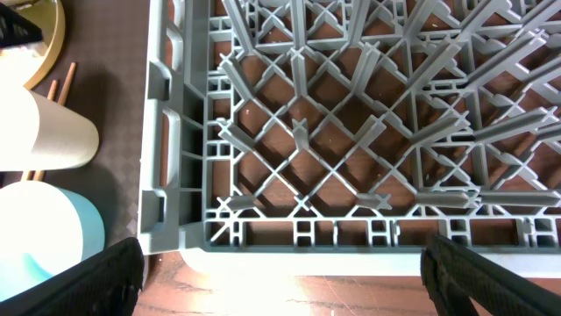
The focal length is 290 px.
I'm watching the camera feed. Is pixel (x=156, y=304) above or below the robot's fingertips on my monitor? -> Pixel (x=156, y=304) appears below the robot's fingertips in the picture.
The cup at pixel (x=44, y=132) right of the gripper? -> no
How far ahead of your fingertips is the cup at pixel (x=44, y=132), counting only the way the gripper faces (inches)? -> Along the gripper's pointing direction, the cup at pixel (x=44, y=132) lies ahead of the fingertips by 5.9 inches.
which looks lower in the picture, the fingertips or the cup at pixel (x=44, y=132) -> In the picture, the fingertips appear lower than the cup at pixel (x=44, y=132).
